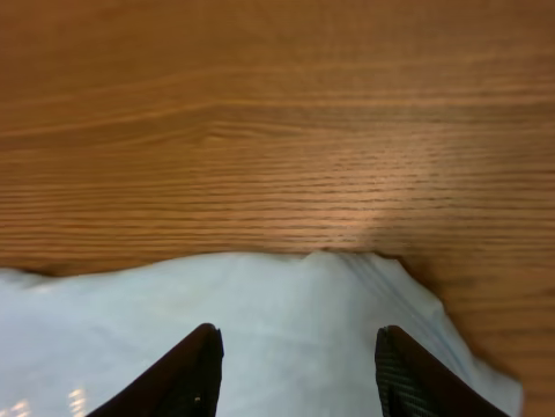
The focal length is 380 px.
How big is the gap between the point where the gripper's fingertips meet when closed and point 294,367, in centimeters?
13.3

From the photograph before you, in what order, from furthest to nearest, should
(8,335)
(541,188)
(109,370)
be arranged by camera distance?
(8,335) > (109,370) > (541,188)

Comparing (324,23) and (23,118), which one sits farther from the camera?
(23,118)

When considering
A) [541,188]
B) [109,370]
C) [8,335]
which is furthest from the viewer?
[8,335]

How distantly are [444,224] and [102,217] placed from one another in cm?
21.7

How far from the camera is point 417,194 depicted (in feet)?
0.65

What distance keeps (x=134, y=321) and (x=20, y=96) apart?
0.19 m

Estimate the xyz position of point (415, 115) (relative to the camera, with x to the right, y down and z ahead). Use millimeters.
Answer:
(76, -51, 202)

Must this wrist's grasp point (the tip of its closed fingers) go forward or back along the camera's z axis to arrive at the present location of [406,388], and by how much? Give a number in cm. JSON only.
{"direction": "back", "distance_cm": 2.3}

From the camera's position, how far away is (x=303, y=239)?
0.22 meters

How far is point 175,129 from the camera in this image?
0.25m

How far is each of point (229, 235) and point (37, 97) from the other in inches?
7.26

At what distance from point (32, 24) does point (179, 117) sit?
0.492ft

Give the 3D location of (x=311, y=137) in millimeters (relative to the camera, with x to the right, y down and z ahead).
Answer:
(20, -42, 219)

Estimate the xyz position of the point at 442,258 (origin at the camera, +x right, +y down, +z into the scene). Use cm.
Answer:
(8.7, 2.7, 19.3)

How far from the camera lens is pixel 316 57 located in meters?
0.22

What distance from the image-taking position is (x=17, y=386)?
27.4cm

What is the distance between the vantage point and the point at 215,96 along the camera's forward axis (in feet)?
0.78

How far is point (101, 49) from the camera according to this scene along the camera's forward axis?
26.8cm

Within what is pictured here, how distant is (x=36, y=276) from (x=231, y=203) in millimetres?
159

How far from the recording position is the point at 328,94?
217mm

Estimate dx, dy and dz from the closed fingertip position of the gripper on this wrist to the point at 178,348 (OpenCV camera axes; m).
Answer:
(-0.025, -0.006, -0.016)

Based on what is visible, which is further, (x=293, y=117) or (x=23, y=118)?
(x=23, y=118)

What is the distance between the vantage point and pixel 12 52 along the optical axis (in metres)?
0.29

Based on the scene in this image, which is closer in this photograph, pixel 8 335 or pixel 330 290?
pixel 330 290

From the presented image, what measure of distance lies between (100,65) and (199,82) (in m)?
0.08

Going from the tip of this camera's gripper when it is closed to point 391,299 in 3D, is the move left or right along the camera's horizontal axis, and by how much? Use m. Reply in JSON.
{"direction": "right", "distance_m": 0.057}
